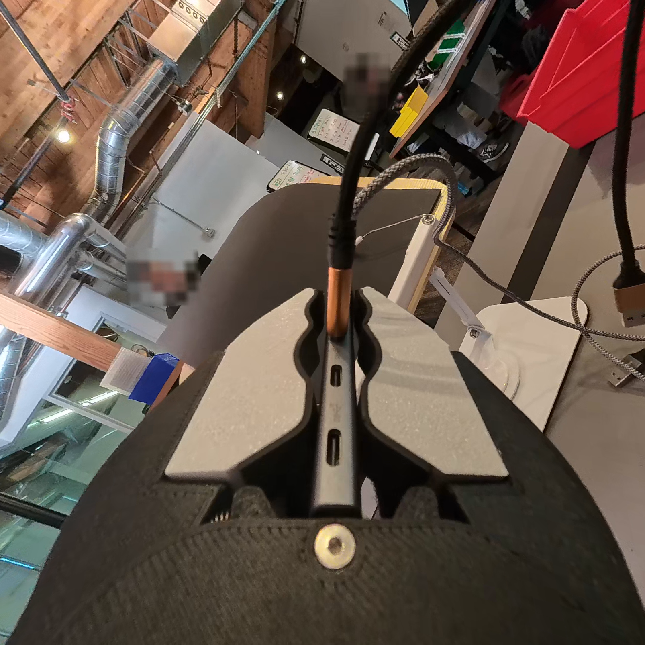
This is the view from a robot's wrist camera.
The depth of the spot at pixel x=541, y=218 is 44.6 centimeters.
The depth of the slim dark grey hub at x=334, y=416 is 8.0 centimeters.
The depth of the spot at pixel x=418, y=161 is 10.5 centimeters.
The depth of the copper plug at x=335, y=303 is 10.3 centimeters.
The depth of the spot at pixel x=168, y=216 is 435.1 centimeters.
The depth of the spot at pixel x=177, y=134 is 431.8 centimeters.
